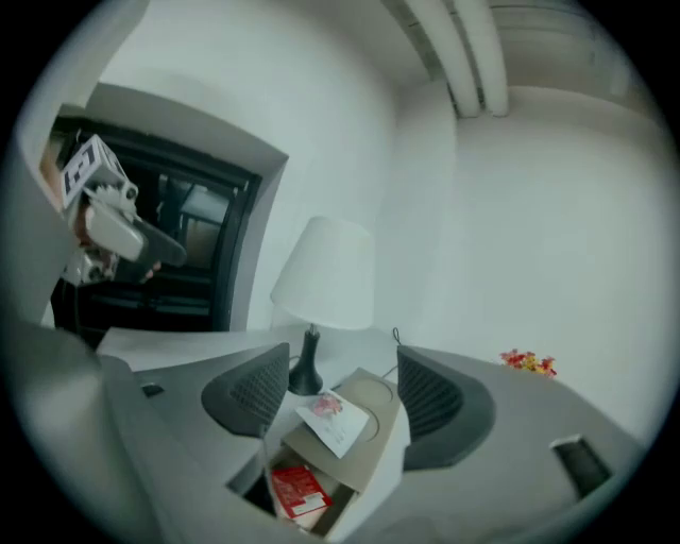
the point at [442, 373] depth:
53mm
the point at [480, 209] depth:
645mm
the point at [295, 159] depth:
500mm
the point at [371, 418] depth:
203mm
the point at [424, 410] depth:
58mm
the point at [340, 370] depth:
415mm
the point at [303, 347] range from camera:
329mm
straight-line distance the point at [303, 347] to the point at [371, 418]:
196mm
